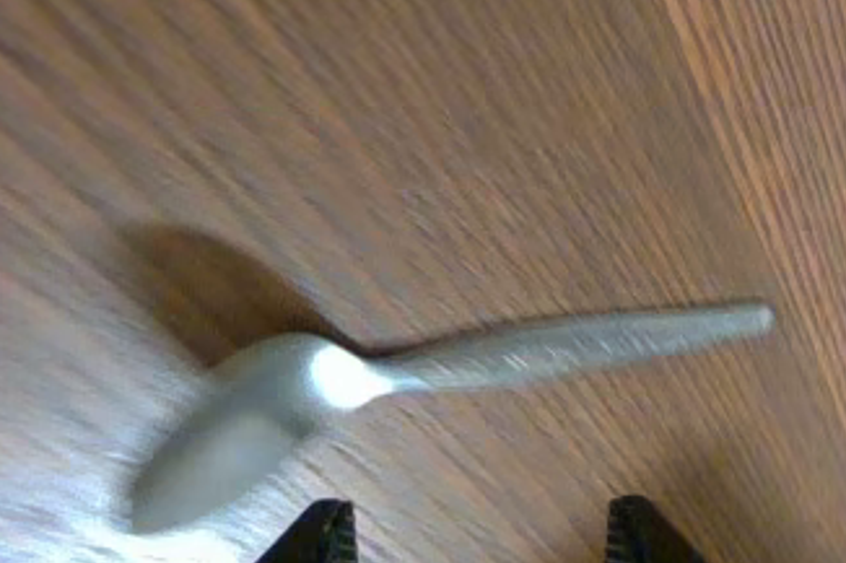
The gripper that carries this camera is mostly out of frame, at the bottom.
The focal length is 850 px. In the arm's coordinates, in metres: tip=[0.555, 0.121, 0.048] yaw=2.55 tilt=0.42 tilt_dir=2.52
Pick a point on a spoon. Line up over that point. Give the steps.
Spoon: at (297, 382)
Going straight down, the gripper lands at: (347, 305)
Error right in the picture ≈ -0.009 m
Error up in the picture ≈ -0.013 m
Picture right, in the arm's axes = (cos(yaw), sin(yaw)) = (cos(2.55), sin(2.55)) = (-0.830, 0.558)
Picture up, in the arm's axes = (-sin(yaw), cos(yaw)) = (-0.558, -0.830)
Move = error right · picture right + error up · picture up = -0.009 · (-0.830, 0.558) + (-0.013) · (-0.558, -0.830) = (0.015, 0.006) m
New position = tip + move = (0.555, 0.121) + (0.015, 0.006) = (0.570, 0.127) m
Distance to move = √(0.015² + 0.006²) = 0.016 m
Lined up before the move (within 0.02 m)? 0.016 < 0.02, so yes
